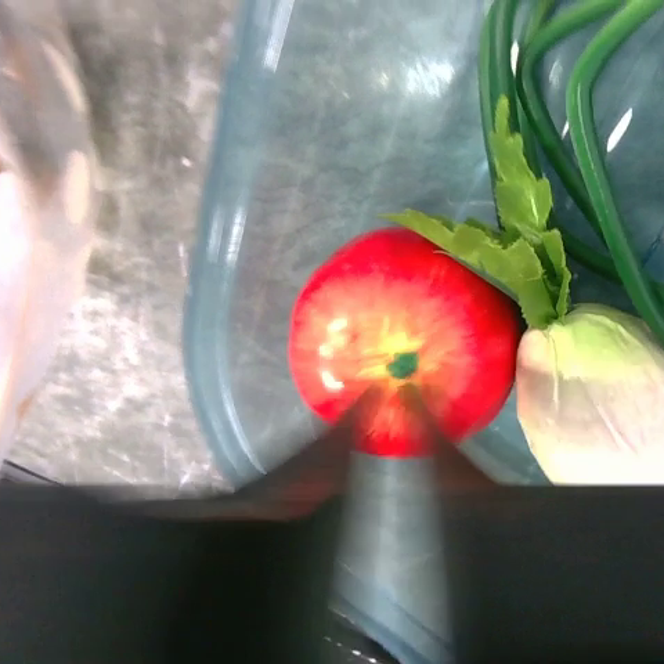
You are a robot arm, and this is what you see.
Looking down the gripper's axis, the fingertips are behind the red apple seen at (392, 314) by 2 centimetres.
